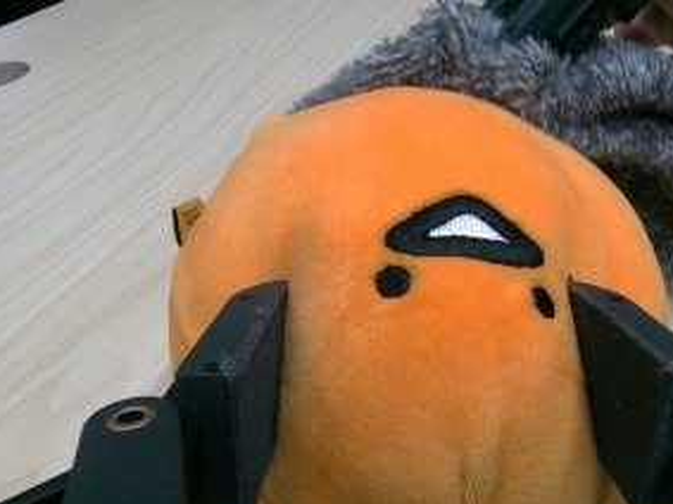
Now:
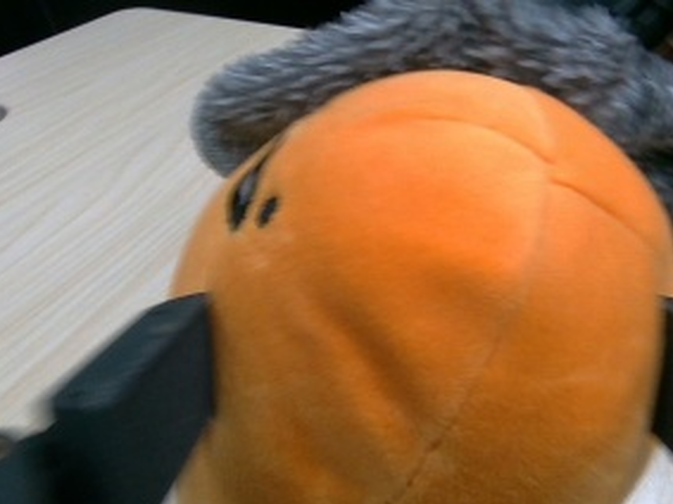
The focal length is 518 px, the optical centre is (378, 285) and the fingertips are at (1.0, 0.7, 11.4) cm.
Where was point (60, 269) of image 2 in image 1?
[92, 202]
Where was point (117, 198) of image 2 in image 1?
[142, 139]
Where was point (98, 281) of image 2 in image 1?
[129, 211]
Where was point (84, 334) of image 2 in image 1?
[118, 256]
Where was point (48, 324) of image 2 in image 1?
[84, 249]
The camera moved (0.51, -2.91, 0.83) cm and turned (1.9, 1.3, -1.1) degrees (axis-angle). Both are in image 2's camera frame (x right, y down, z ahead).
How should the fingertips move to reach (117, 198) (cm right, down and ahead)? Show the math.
Match in image 1: (142, 139)
Lens distortion: small
Corrected for the turn = (142, 139) rotated by (-1.9, -1.3, 1.1) degrees = (133, 151)
Parallax in y = 151 - 198 = -47 px
Pixels from centre = 151 - 285 = -134 px
Depth = (focal length × move down - pixels from centre × move ahead) / parallax = (518 × (-2.91) - (-134) × 0.83) / (-47) = (-1507.38 - (-111.22)) / (-47) = -1396.16 / (-47) = 29.7 cm
Right of the camera = (x - centre x) × depth / focal length = (117 - 378) × 29.7 / 518 = -15.0 cm
Down from the camera = (y - centre y) × depth / focal length = (198 - 285) × 29.7 / 518 = -5.0 cm
From the fingertips = (right, down, depth) - fingertips = (-15.0, -5.0, 29.7) - (1.0, 0.7, 11.4) = (-16.0, -5.7, 18.3) cm
Between the fingers? no
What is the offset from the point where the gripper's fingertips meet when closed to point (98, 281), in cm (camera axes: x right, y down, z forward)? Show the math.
Match in image 1: (129, 211)
Lens distortion: small
Corrected for the turn = (129, 211) rotated by (-1.9, -1.3, 1.1) degrees = (117, 223)
Parallax in y = 223 - 281 = -58 px
Pixels from centre = 223 - 285 = -62 px
Depth = (focal length × move down - pixels from centre × move ahead) / parallax = (518 × (-2.91) - (-62) × 0.83) / (-58) = (-1507.38 - (-51.46)) / (-58) = -1455.92 / (-58) = 25.1 cm
Right of the camera = (x - centre x) × depth / focal length = (98 - 378) × 25.1 / 518 = -13.6 cm
Down from the camera = (y - centre y) × depth / focal length = (281 - 285) × 25.1 / 518 = -0.2 cm
From the fingertips = (right, down, depth) - fingertips = (-13.6, -0.2, 25.1) - (1.0, 0.7, 11.4) = (-14.6, -0.9, 13.7) cm
Between the fingers? no
